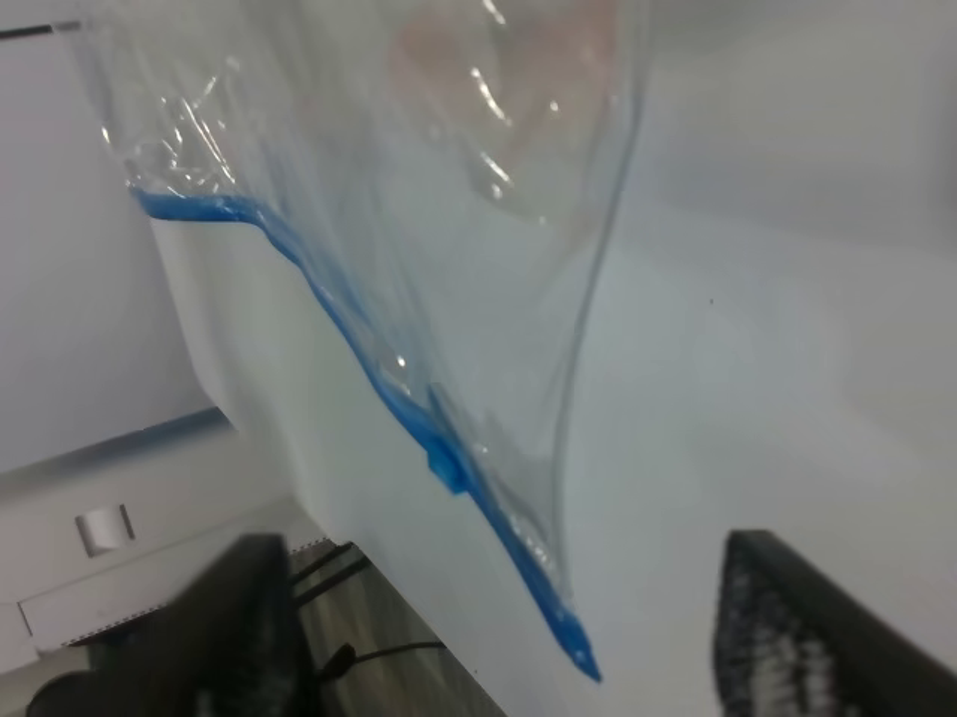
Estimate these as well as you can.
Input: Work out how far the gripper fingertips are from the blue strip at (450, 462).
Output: 0.238 m.
